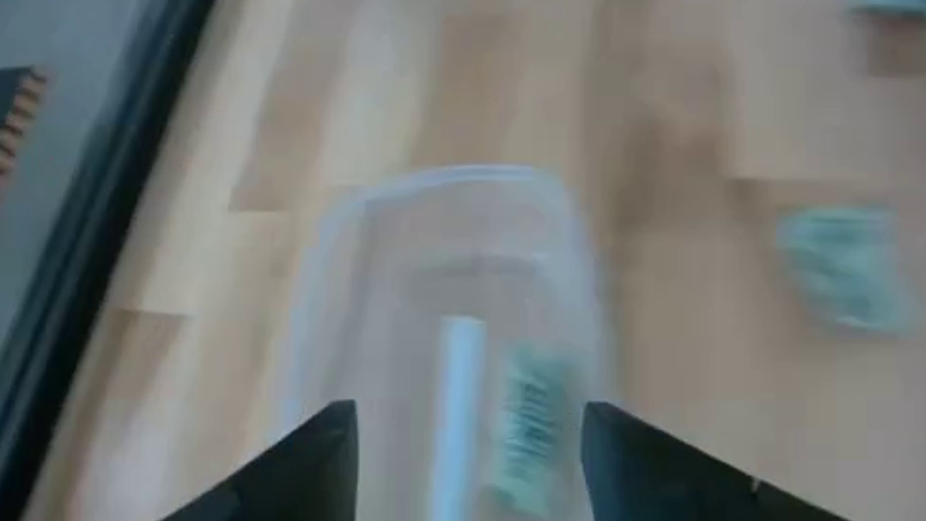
Input: Find the distance between the container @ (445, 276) and the camera. Measure in centimetres. Roughly is fine. Digits only.
Output: 24
